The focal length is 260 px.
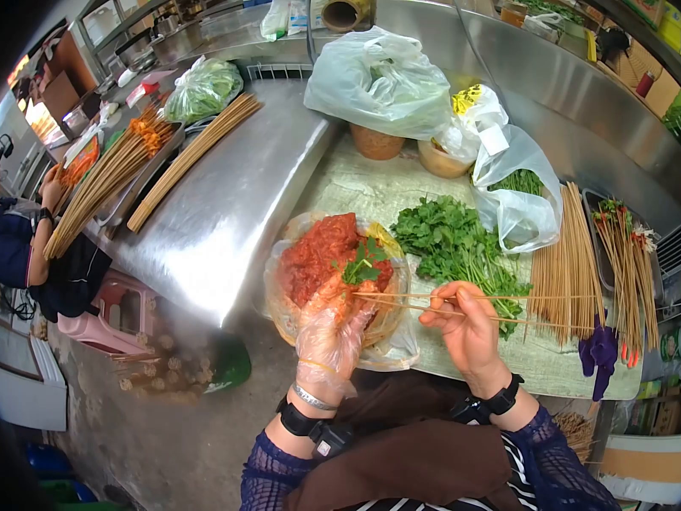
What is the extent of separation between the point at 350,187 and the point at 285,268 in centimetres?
23.6

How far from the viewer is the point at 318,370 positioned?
0.260 metres

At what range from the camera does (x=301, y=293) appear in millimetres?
391

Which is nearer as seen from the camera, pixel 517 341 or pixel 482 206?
pixel 517 341

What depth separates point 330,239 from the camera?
1.290ft

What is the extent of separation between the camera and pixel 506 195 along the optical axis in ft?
1.328

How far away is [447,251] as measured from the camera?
40.9 centimetres

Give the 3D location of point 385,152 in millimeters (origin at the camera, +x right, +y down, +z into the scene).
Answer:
(95, -225, 533)

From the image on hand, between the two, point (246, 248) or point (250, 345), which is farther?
point (250, 345)

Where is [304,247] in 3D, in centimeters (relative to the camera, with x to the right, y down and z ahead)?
(-5.5, -1.2, 39.8)

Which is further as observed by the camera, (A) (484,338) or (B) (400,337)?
(B) (400,337)

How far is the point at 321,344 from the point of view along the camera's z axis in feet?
0.872

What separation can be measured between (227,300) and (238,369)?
0.739 metres

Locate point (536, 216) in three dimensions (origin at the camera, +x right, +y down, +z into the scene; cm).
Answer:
(34.7, -7.2, 36.6)

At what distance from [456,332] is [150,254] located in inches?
19.71

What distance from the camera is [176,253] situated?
365mm

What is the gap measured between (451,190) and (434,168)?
0.199 feet

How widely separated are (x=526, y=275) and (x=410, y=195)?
29.3 centimetres

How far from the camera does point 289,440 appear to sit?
0.844ft

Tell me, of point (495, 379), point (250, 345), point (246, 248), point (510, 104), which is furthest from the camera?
point (250, 345)

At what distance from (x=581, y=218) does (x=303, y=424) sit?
2.358 ft

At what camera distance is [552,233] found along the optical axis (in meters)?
0.357

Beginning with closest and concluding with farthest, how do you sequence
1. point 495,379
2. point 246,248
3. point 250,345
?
point 495,379 → point 246,248 → point 250,345
